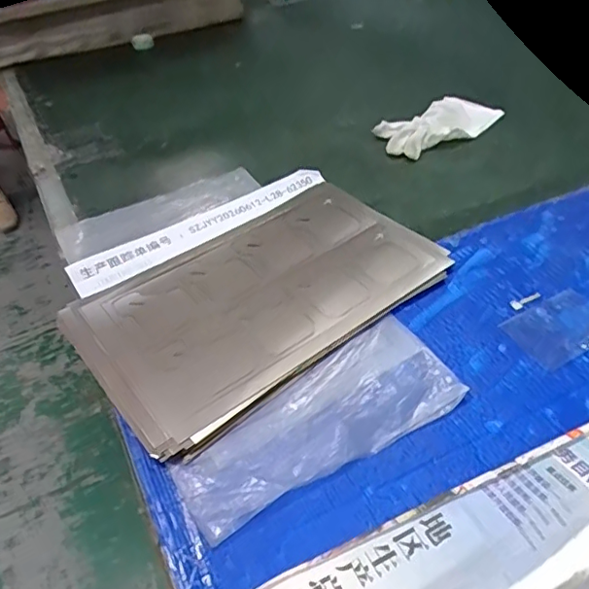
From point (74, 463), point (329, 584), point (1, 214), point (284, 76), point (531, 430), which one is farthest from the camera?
point (1, 214)

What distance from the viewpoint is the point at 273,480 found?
14.47 inches

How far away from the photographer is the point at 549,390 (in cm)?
42.4

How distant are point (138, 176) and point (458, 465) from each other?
49.0cm

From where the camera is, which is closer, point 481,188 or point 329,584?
point 329,584

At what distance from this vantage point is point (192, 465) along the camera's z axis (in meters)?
0.382

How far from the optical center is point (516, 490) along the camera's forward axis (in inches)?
14.19

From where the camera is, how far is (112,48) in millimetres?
1055

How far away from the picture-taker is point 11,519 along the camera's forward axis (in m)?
1.163

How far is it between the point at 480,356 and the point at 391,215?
0.637 ft

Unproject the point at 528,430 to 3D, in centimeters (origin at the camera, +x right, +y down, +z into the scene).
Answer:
(17.0, 9.9, 40.2)

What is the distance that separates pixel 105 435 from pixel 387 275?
1020 millimetres

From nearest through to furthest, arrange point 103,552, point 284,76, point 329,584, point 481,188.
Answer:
point 329,584 < point 481,188 < point 284,76 < point 103,552

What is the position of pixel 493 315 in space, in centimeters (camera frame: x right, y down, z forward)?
(17.2, 1.8, 47.7)

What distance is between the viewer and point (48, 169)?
67.9cm

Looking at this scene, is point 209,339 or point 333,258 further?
point 333,258

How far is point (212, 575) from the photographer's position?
33.1 cm

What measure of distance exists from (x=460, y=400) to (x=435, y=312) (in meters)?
0.093

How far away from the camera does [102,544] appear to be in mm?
1122

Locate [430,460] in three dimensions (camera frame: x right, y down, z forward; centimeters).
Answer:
(9.5, 11.6, 38.6)

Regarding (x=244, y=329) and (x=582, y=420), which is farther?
(x=244, y=329)

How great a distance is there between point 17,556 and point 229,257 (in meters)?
0.957

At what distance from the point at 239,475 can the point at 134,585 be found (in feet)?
2.789
